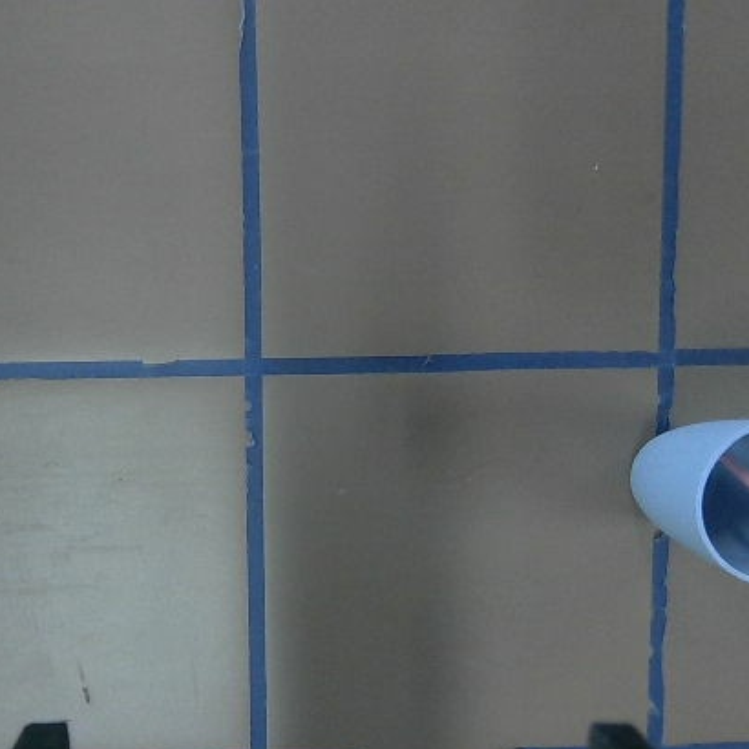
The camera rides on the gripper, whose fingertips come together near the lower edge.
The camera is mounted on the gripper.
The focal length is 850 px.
Question: How far do the fingertips need to slide left or right to match up with the cup at pixel (684, 490) in centimetres?
Answer: 20.3 to the right

Question: What depth does the camera see the cup at pixel (684, 490) at in centimetres?
Answer: 42.7

